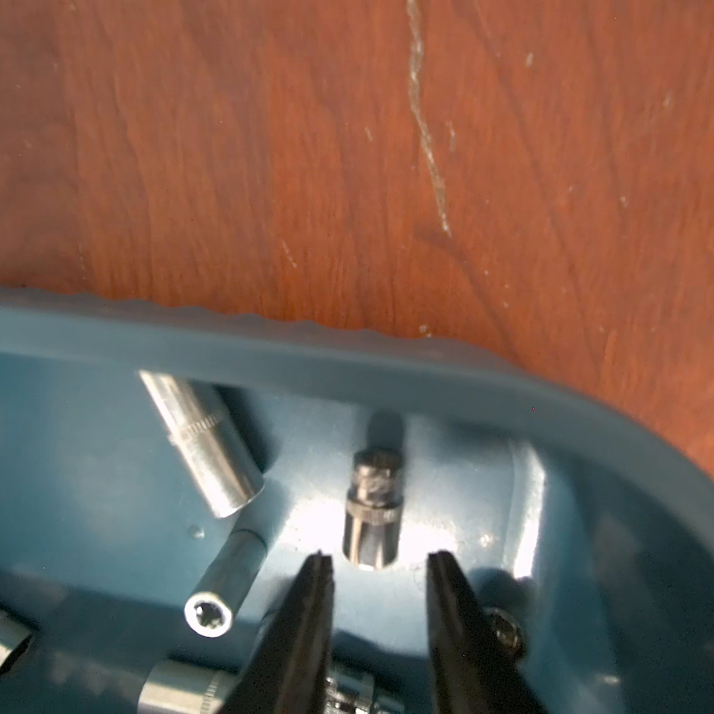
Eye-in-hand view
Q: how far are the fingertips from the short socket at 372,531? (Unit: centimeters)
Around 2.0 cm.

